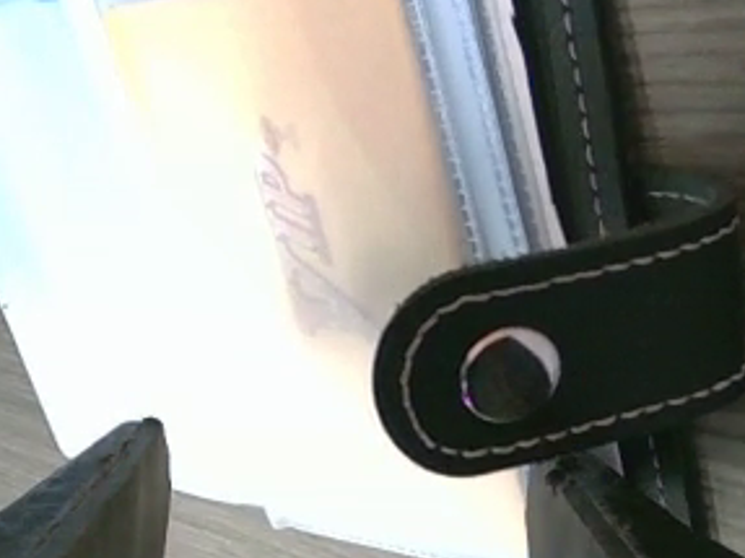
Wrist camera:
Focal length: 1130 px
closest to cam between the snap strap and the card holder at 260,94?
snap strap
